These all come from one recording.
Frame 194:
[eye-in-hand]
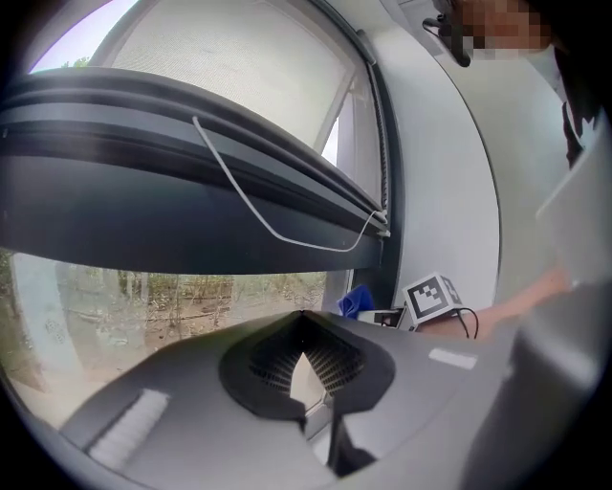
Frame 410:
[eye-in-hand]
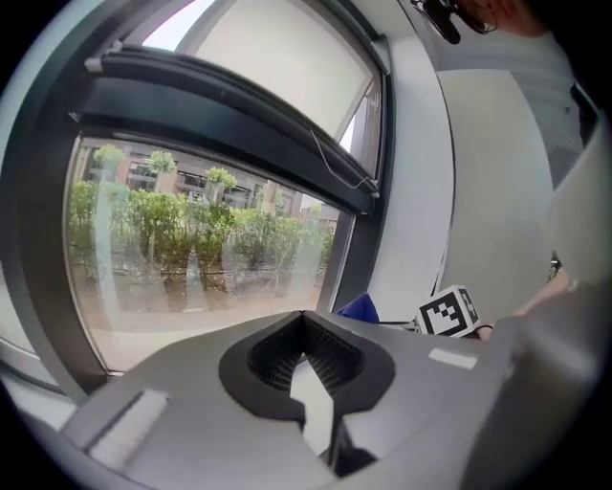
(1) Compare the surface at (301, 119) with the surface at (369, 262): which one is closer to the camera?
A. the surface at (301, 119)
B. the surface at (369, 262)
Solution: A
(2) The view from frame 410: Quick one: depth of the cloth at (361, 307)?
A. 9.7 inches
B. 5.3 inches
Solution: A
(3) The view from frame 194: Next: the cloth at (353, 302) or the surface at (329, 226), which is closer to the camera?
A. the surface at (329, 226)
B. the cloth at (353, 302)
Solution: A
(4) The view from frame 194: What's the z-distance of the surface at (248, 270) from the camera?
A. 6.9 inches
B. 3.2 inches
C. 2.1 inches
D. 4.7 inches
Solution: D
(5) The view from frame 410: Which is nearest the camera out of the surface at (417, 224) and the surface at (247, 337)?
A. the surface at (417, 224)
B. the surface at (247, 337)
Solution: B
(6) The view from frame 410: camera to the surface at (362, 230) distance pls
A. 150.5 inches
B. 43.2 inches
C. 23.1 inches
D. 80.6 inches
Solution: C
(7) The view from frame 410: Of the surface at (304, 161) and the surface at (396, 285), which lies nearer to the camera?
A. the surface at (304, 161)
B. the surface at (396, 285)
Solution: A
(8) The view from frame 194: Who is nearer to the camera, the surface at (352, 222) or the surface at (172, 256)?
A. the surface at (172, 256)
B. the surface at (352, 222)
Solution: A
